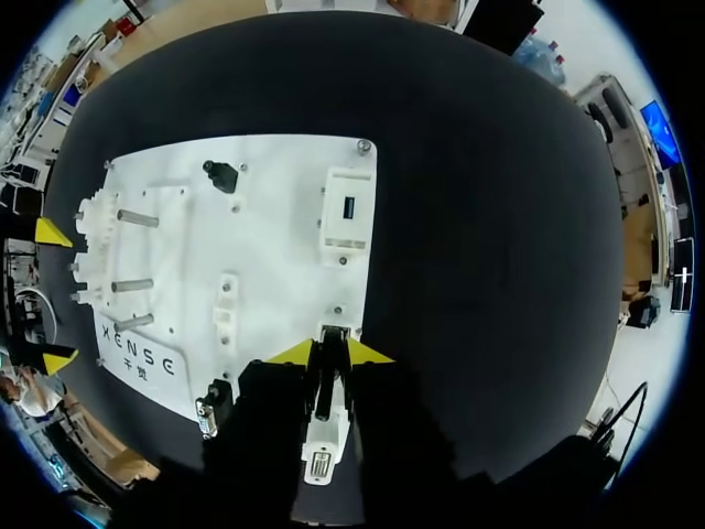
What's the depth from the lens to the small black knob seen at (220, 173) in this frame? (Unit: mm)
approximately 115 mm
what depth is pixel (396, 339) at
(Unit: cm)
approximately 14.9 cm
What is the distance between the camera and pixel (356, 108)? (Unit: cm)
approximately 15.4 cm
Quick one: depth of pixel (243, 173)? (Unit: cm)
approximately 14.9 cm
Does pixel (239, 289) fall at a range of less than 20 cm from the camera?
yes
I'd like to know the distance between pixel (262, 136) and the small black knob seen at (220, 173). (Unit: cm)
approximately 5.6 cm
